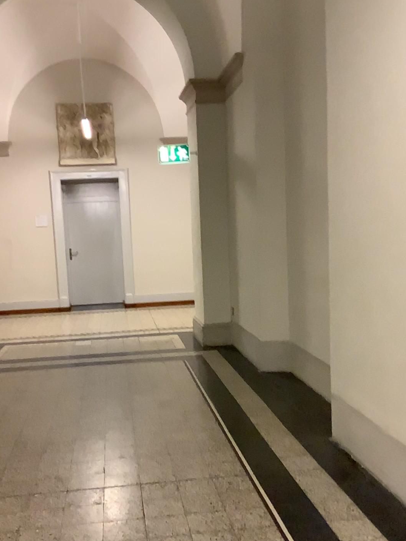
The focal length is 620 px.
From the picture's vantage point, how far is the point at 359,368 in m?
3.60

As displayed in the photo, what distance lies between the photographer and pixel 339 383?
3.89 metres

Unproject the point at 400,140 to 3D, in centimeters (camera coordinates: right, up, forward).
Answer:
(92, 60, 293)

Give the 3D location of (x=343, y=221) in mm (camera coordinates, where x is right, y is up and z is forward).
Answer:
(832, 291, 3723)

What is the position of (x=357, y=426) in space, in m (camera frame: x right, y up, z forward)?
(0.91, -0.92, 3.64)

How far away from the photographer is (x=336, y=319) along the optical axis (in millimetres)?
3829

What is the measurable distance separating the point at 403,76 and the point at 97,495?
254 centimetres

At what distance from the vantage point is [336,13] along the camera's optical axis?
12.3ft

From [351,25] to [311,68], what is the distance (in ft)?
4.53

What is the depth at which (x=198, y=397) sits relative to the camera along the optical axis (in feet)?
16.0

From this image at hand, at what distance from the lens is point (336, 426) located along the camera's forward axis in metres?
3.83

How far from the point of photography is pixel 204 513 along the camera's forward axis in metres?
2.95

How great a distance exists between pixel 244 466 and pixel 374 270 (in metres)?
1.32

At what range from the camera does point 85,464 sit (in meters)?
3.58

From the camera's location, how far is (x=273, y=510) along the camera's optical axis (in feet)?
9.69

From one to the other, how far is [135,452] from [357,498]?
54.2 inches
